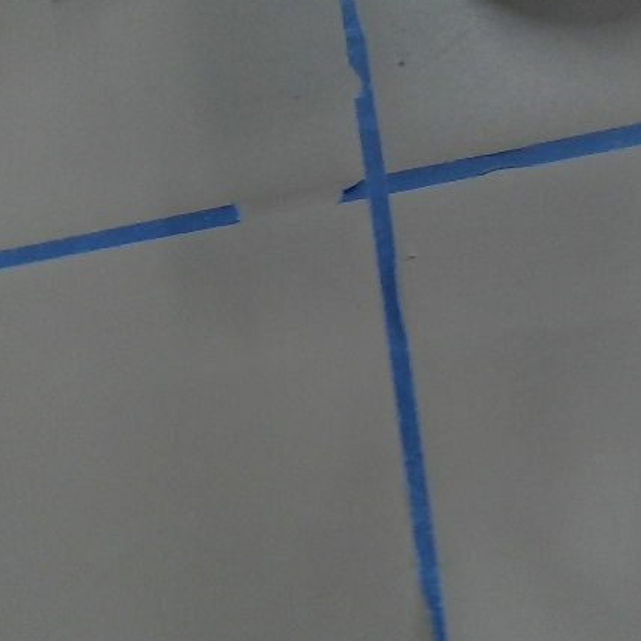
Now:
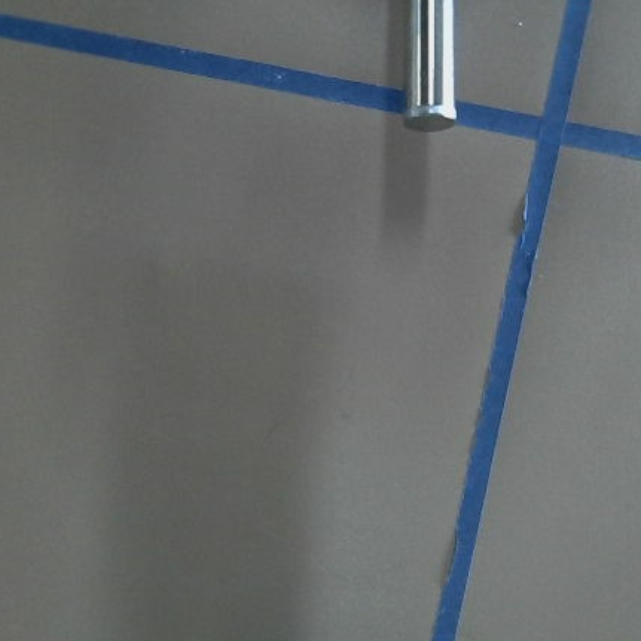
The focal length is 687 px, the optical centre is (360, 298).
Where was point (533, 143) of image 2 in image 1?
out of view
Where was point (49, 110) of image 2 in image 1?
out of view
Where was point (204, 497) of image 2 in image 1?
out of view
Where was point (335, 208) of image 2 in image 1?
out of view
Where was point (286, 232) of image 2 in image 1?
out of view
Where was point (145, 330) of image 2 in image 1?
out of view
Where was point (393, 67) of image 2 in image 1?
out of view
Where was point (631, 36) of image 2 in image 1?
out of view
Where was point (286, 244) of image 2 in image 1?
out of view
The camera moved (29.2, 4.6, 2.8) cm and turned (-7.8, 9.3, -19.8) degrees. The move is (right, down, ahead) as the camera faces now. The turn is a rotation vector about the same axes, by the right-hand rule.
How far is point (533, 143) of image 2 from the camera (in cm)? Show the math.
In image 1: out of view, so can't triangulate
Estimated depth: about 29.3 cm
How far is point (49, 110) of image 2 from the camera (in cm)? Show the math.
In image 1: out of view, so can't triangulate
Estimated depth: about 29.7 cm
